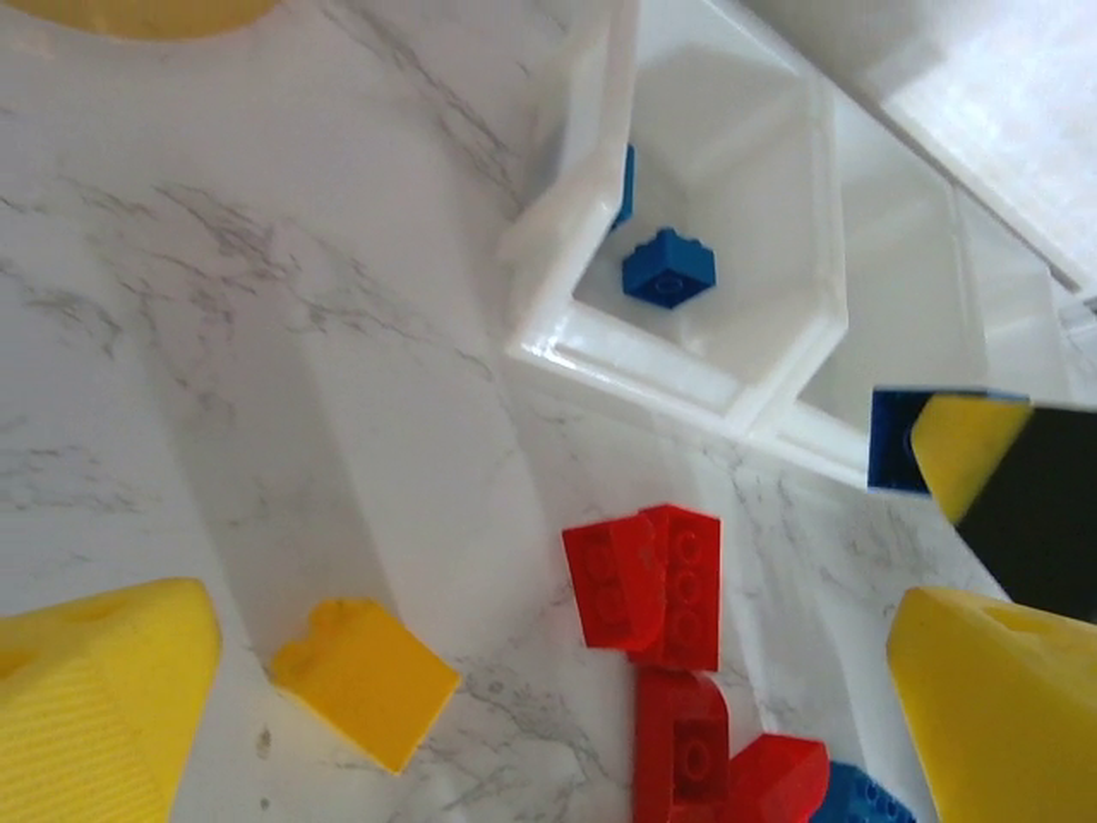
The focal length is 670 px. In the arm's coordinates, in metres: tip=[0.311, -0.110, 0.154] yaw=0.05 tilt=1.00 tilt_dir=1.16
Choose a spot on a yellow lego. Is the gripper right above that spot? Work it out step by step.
Yellow lego: pixel (360, 669)
Going straight down, the gripper lands at: (301, 627)
Error right in the image ~ 0.012 m
Error up in the image ~ -0.012 m
Image right, in the arm's axes = (cos(yaw), sin(yaw)) = (cos(0.05), sin(0.05)) = (0.999, 0.050)
Image up, in the arm's axes = (-sin(yaw), cos(yaw)) = (-0.050, 0.999)
Move = error right * image right + error up * image up = 0.012 * (0.999, 0.050) + (-0.012) * (-0.050, 0.999) = (0.013, -0.011) m
Goal = tip + move = (0.311, -0.110) + (0.013, -0.011) = (0.324, -0.121) m
Distance to move = sqrt(0.013**2 + (-0.011)**2) = 0.017 m
Lined up (within 0.02 m)? 0.017 < 0.02, so yes
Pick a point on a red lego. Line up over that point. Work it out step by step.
Red lego: pixel (679, 779)
Going straight down, the gripper lands at: (301, 627)
Error right in the image ~ 0.141 m
Error up in the image ~ -0.051 m
Image right, in the arm's axes = (cos(yaw), sin(yaw)) = (cos(0.05), sin(0.05)) = (0.999, 0.050)
Image up, in the arm's axes = (-sin(yaw), cos(yaw)) = (-0.050, 0.999)
Move = error right * image right + error up * image up = 0.141 * (0.999, 0.050) + (-0.051) * (-0.050, 0.999) = (0.143, -0.044) m
Goal = tip + move = (0.311, -0.110) + (0.143, -0.044) = (0.454, -0.154) m
Distance to move = sqrt(0.143**2 + (-0.044)**2) = 0.150 m
Lined up before the move (within 0.02 m)? 0.150 >= 0.02, so no
